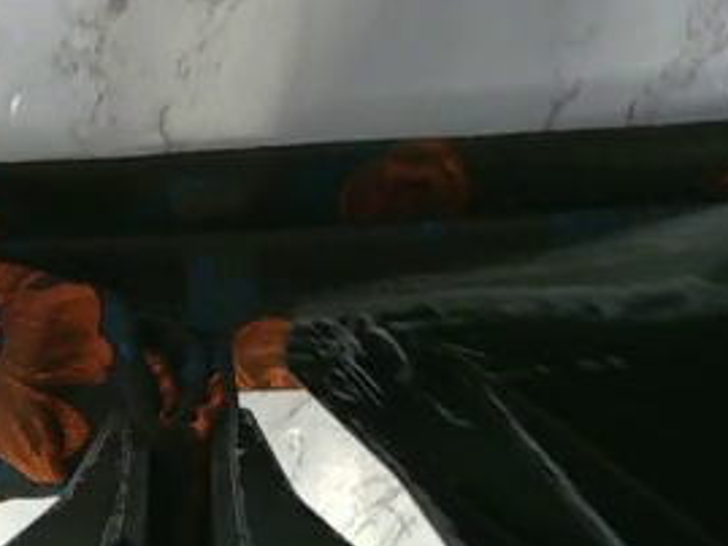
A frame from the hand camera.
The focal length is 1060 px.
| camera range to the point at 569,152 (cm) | 18.6 |
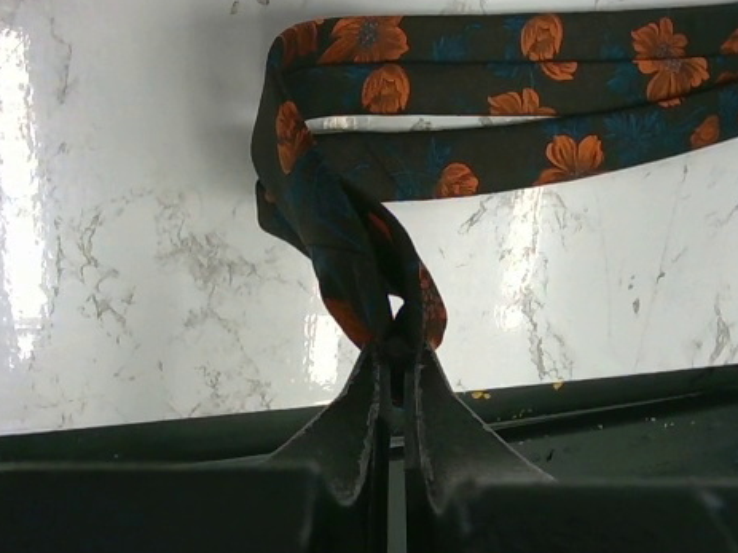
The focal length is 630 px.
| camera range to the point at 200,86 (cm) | 24.8 |
